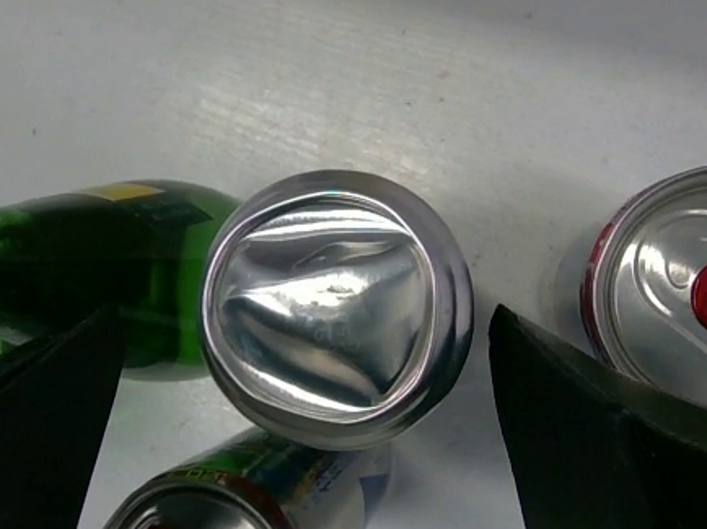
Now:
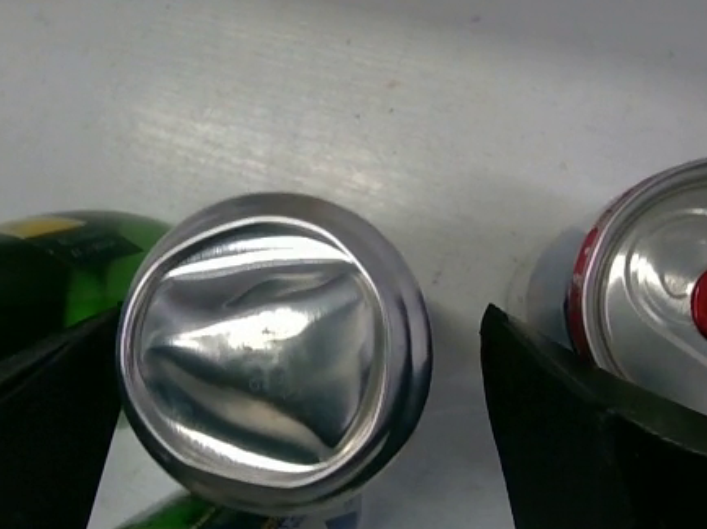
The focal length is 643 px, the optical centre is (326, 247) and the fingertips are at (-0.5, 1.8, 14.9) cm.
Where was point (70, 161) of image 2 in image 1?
[136, 134]
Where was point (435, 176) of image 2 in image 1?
[480, 164]
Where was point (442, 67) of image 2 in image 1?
[492, 60]
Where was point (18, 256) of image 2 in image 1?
[111, 216]
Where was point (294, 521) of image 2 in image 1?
[334, 471]
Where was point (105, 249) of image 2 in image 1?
[182, 216]
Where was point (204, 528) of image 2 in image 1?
[255, 470]
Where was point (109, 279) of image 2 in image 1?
[186, 241]
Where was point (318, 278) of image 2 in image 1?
[378, 246]
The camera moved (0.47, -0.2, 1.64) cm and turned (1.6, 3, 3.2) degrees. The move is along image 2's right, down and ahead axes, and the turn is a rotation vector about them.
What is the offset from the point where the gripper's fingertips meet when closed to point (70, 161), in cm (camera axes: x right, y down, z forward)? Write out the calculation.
In image 1: (136, 134)
Lens distortion: small
Without the rotation = (136, 134) rotated by (-1.6, -3, -3.2) degrees = (94, 162)
Shift in x = 94 - 70 = 24 px
Pixels from centre = 94 - 326 = -232 px
Depth = (focal length * move right - pixels from centre * move ahead) / shift = (643 * 0.47 - (-232) * 1.64) / 24 = (302.21 - (-380.48)) / 24 = 682.69 / 24 = 28.4 cm
Right of the camera = (x - centre x) * depth / focal length = (70 - 326) * 28.4 / 643 = -11.3 cm
Down from the camera = (y - centre y) * depth / focal length = (161 - 247) * 28.4 / 643 = -3.8 cm
Offset = (right, down, depth) - fingertips = (-11.3, -3.8, 28.4) - (-0.5, 1.8, 14.9) = (-10.8, -5.6, 13.5) cm
Between the fingers? no
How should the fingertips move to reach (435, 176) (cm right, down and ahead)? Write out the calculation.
In image 1: (480, 164)
Lens distortion: small
Without the rotation = (480, 164) rotated by (-1.6, -3, -3.2) degrees = (440, 176)
Shift in x = 440 - 435 = 5 px, too small to triangulate
Depth: about 24.9 cm
Right of the camera = (x - centre x) * depth / focal length = (435 - 326) * 24.9 / 643 = 4.2 cm
Down from the camera = (y - centre y) * depth / focal length = (176 - 247) * 24.9 / 643 = -2.7 cm
Offset = (right, down, depth) - fingertips = (4.2, -2.7, 24.9) - (-0.5, 1.8, 14.9) = (4.7, -4.5, 10.0) cm
Between the fingers? no
